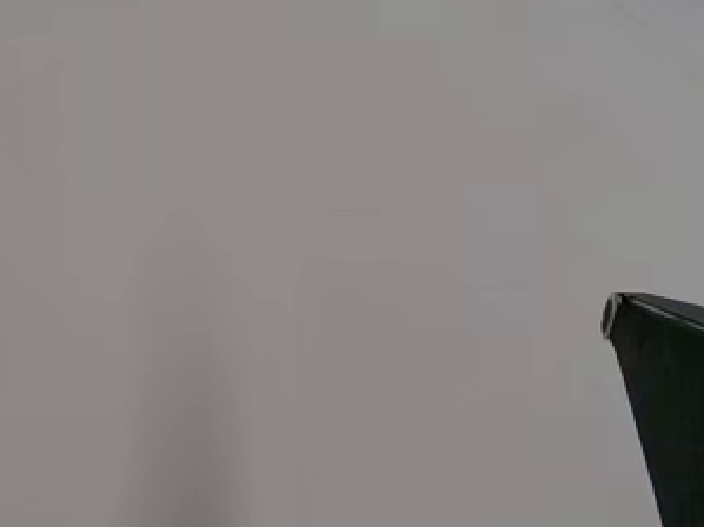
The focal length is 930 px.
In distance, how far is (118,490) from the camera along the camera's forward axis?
0.493 ft

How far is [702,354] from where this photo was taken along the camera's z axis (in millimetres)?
87

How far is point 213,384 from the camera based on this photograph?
6.81 inches

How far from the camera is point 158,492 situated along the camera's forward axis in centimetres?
15.3

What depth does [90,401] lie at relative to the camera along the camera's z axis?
160mm

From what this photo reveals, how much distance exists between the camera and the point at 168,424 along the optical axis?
0.535 feet

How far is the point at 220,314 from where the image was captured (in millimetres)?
186

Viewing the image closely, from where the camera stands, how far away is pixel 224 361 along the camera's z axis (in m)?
0.18
